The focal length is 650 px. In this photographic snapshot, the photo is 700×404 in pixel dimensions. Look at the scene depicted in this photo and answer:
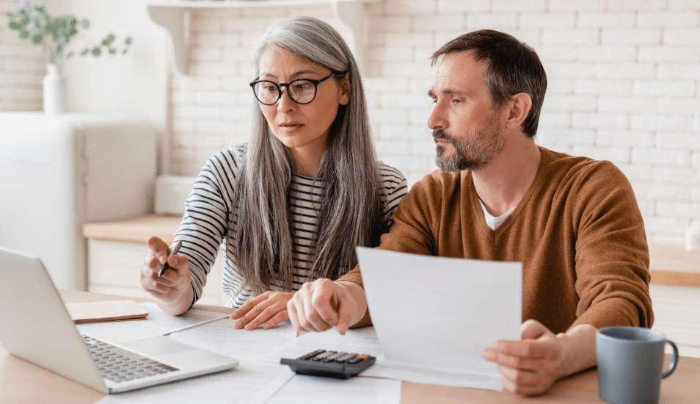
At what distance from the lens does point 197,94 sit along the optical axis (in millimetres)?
3367

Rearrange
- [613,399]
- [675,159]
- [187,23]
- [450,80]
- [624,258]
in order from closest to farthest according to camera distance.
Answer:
[613,399] → [624,258] → [450,80] → [675,159] → [187,23]

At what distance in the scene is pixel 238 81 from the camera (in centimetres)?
329

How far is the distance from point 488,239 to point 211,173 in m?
0.75

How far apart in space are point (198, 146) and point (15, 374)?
240 centimetres

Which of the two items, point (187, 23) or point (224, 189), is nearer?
point (224, 189)

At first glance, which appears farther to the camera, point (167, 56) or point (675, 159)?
point (167, 56)

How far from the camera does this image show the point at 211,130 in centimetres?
338

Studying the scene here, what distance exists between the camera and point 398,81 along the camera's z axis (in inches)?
120

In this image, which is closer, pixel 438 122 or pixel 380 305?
pixel 380 305

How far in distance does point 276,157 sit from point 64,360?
0.88 meters

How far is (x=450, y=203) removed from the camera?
64.7 inches

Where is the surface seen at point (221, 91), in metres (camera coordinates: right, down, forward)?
(-0.66, -0.57, 3.33)

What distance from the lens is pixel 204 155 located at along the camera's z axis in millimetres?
3400

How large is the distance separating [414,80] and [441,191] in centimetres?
145

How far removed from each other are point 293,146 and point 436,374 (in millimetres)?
808

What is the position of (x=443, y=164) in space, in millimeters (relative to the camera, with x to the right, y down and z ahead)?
(227, -92, 1568)

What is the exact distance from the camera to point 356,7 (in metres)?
2.90

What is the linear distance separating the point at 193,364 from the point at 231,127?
2376 mm

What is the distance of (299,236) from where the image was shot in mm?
1800

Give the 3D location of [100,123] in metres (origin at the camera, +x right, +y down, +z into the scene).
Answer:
(-1.17, -0.37, 3.05)

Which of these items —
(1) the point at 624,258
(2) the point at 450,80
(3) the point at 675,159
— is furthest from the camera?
(3) the point at 675,159

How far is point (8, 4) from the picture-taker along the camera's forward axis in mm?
3430
